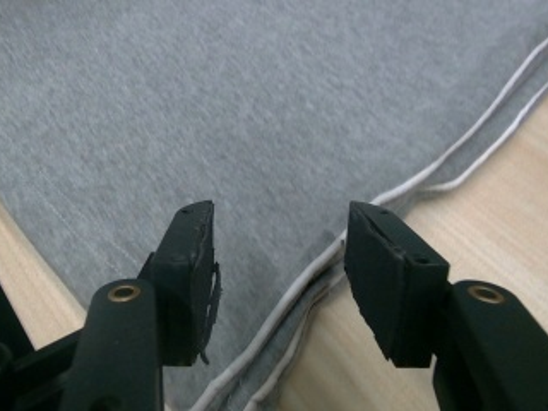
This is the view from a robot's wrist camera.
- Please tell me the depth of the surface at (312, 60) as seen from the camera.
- Maybe 6.7 inches.
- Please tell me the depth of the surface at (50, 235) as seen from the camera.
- Maybe 5.3 inches.
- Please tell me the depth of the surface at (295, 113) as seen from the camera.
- Maybe 6.3 inches.
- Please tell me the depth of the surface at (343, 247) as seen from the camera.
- Maybe 4.9 inches.
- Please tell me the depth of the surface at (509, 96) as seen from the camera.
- Maybe 6.3 inches.
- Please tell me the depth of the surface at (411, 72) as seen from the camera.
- Maybe 6.5 inches.
